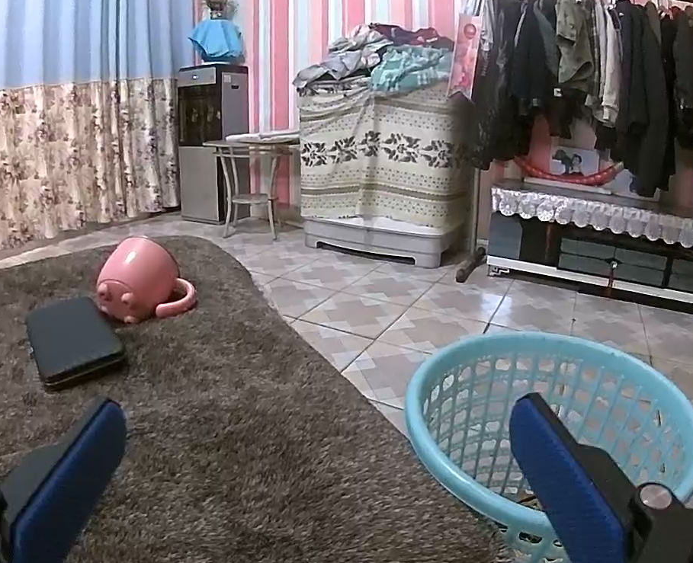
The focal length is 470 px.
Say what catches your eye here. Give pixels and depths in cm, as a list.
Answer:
- blue basket [644, 439]: 34.7 cm

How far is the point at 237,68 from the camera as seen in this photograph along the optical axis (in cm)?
274.9

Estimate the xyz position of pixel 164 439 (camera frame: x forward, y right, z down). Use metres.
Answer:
(0.279, -0.117, 0.105)

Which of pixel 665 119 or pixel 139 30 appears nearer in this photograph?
pixel 665 119

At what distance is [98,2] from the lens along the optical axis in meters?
2.207

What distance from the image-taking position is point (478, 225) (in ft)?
7.378

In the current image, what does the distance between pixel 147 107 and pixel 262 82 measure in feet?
2.552

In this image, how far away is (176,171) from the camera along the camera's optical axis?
3.031 meters

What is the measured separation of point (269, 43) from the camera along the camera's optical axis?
8.853ft

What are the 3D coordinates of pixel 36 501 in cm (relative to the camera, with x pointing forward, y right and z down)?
(6.5, -5.5, 4.1)

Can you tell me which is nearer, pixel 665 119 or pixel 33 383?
pixel 33 383

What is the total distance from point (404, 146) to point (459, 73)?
0.416 metres

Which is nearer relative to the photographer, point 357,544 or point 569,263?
point 357,544

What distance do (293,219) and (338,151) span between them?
74.3 centimetres

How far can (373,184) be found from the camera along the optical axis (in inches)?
84.12

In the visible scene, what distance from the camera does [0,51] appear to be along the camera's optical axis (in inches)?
70.46

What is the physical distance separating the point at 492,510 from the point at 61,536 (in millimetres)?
229

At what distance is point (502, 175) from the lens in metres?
2.134
